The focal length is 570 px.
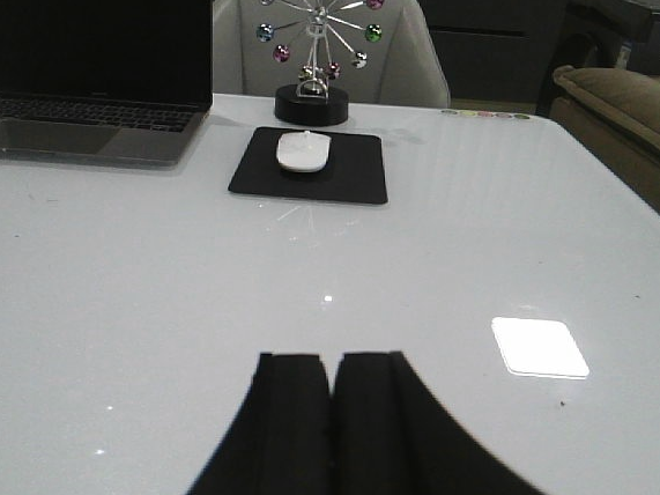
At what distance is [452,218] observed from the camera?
1.841 ft

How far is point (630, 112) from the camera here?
131.5cm

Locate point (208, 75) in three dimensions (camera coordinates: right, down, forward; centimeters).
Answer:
(-16.5, -23.3, 77.2)

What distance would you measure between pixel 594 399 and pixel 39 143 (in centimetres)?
58.4

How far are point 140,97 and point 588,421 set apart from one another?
2.217ft

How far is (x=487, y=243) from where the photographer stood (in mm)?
522

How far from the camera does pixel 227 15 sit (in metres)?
0.962

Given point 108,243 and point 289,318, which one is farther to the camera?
point 108,243

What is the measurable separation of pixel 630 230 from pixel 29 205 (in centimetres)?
56.9

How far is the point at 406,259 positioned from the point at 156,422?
24.9 cm

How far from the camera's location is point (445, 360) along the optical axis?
1.239ft

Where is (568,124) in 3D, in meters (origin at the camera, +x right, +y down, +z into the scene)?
(0.646, -0.334, 1.561)

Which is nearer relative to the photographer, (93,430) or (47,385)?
(93,430)

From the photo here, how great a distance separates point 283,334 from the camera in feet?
1.269

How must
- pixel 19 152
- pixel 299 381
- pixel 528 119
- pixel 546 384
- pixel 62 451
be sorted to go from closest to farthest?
1. pixel 299 381
2. pixel 62 451
3. pixel 546 384
4. pixel 19 152
5. pixel 528 119

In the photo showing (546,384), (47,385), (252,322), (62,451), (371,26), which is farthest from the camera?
(371,26)

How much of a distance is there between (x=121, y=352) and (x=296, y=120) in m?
0.483

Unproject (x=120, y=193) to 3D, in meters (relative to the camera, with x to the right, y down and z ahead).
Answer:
(-0.203, -0.052, 0.551)

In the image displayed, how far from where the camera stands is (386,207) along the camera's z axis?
22.45 inches

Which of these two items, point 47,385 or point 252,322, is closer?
point 47,385

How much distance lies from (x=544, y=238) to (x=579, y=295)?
0.091m

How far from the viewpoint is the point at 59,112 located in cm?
71.1

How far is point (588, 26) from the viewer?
193.2 cm
